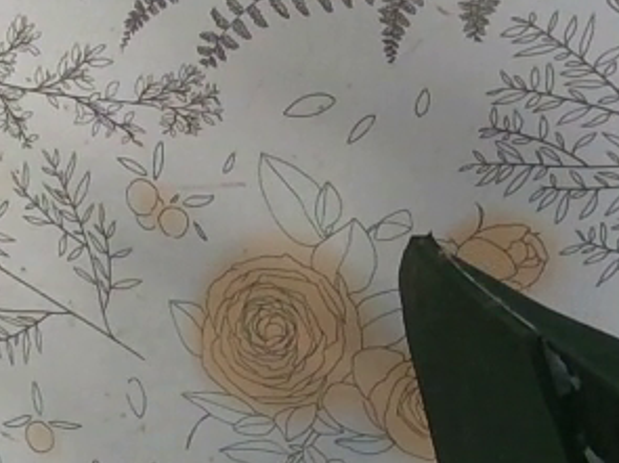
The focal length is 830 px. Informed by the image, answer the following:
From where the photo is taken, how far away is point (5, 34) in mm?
211

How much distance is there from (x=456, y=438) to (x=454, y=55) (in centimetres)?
9.5

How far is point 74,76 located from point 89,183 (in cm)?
2.9

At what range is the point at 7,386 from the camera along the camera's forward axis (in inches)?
9.04

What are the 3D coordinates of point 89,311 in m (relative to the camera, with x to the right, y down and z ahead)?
(-0.060, 0.022, 0.221)

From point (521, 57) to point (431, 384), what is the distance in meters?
0.085

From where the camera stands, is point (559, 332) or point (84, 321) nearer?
point (559, 332)

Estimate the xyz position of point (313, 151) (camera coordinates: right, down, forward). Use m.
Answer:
(0.001, -0.019, 0.202)

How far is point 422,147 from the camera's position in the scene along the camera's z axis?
197 millimetres

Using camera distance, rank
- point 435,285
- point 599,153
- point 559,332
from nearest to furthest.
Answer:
point 559,332
point 435,285
point 599,153

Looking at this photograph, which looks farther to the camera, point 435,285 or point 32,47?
point 32,47

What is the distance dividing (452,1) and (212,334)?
0.330 feet

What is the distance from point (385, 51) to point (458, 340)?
0.089 metres

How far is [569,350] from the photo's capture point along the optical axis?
101mm

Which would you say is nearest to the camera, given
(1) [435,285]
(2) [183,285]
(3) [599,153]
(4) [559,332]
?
(4) [559,332]

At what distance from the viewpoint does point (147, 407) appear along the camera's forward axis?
0.730 feet

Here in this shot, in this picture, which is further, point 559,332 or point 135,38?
point 135,38

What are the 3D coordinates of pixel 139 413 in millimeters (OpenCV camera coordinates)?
(-46, 49, 223)

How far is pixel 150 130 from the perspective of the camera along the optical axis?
0.684 feet

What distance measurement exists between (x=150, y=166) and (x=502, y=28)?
9.1 cm

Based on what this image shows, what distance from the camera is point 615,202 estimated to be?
0.192 m

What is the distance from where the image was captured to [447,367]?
131 millimetres

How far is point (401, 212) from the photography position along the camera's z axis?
201 mm
